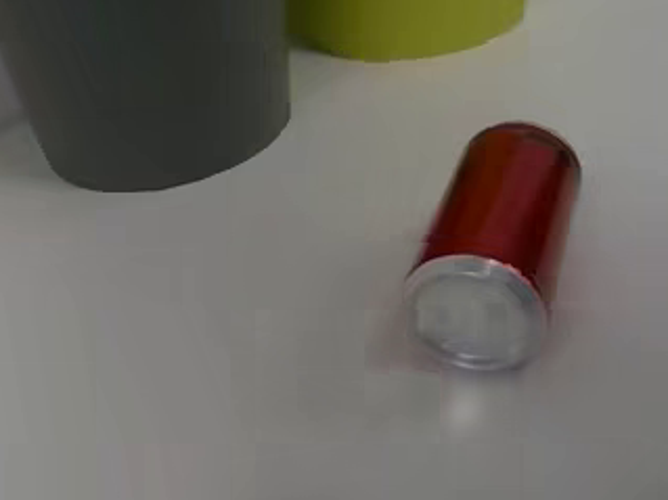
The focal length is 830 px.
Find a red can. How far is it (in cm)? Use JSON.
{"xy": [488, 270], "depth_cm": 28.1}
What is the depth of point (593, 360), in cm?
29.9
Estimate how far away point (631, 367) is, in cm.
29.4
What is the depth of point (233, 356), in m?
0.34
